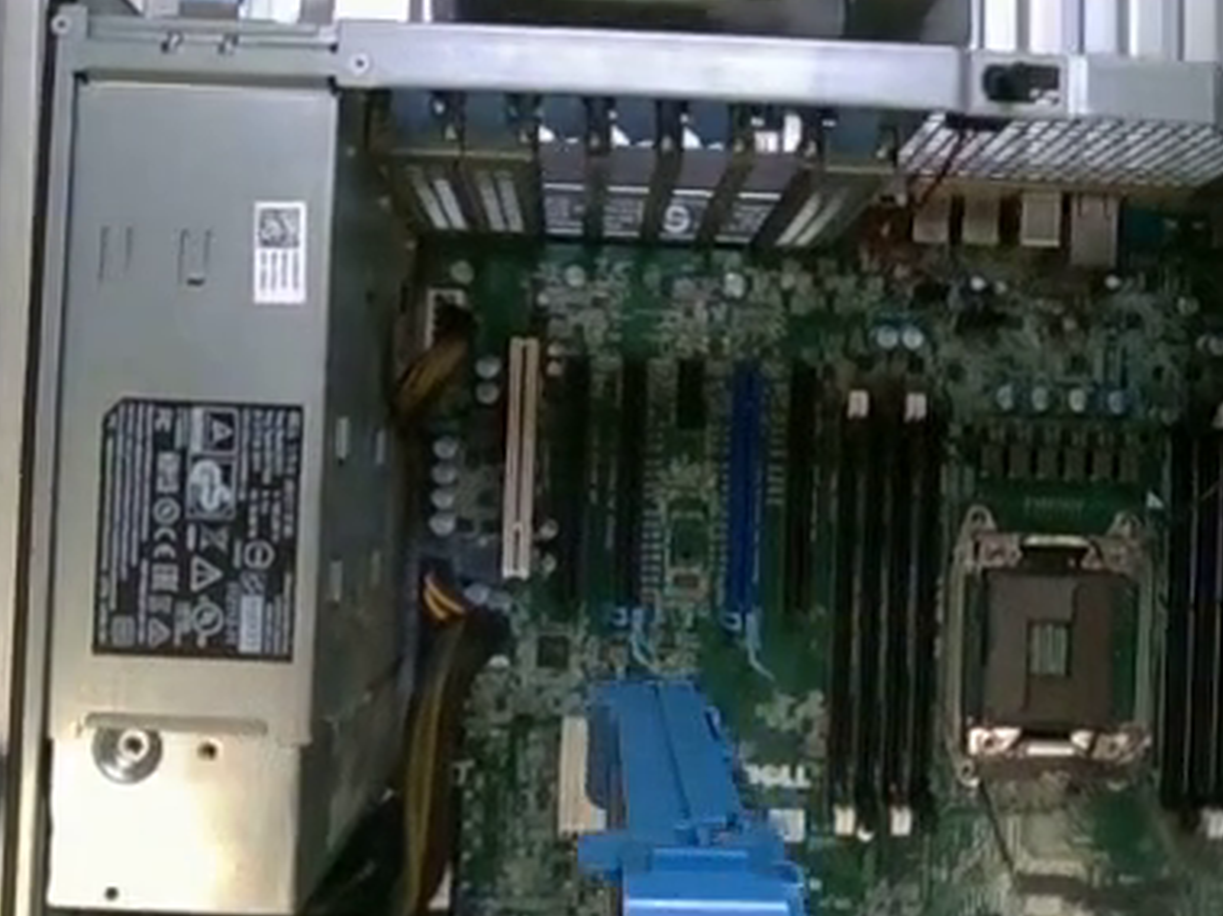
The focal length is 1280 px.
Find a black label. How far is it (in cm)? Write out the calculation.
Location: (198, 475)
Endpoints: (193, 654), (204, 403)
Apparent size = √((204 - 193)² + (654 - 403)²) = 251 px
Real size ≈ 6.3 cm
Depth = focal length × real size / apparent size = 1280 × 6.3 / 251 = 32.1 cm
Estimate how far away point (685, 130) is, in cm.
34.6
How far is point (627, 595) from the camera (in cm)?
46.2
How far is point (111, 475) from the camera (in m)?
0.32
